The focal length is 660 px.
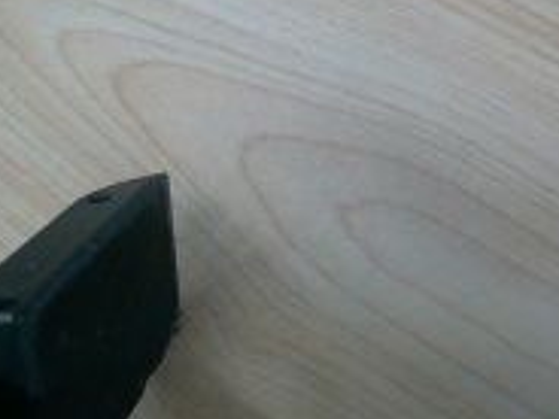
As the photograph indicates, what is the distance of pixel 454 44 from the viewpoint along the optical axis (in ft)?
0.40

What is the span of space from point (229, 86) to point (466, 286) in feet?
0.19

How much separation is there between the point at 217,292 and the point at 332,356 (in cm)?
2.1

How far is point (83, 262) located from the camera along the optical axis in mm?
73

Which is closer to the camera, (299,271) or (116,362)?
(116,362)

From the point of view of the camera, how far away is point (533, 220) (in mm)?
104

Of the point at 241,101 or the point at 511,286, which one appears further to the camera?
the point at 241,101

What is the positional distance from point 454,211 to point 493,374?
0.03 m

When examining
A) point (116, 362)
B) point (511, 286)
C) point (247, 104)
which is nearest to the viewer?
point (116, 362)

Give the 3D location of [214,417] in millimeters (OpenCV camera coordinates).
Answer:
(-9, 30, 99)

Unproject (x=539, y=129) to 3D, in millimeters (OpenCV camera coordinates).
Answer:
(46, -14, 111)

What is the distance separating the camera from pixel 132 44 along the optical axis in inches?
5.17

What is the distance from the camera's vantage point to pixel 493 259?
102mm

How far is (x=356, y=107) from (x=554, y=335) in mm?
52

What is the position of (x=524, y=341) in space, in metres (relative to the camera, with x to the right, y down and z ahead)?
(0.037, 0.020, 0.097)

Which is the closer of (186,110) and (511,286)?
(511,286)

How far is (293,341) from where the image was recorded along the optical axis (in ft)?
0.34

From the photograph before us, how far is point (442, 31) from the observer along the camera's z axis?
4.85 inches

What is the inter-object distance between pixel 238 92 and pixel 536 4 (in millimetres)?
61

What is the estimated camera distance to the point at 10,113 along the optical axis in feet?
0.42

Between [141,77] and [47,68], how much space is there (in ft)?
0.06

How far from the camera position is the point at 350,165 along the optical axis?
0.372 ft

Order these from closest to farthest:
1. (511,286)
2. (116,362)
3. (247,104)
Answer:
(116,362)
(511,286)
(247,104)
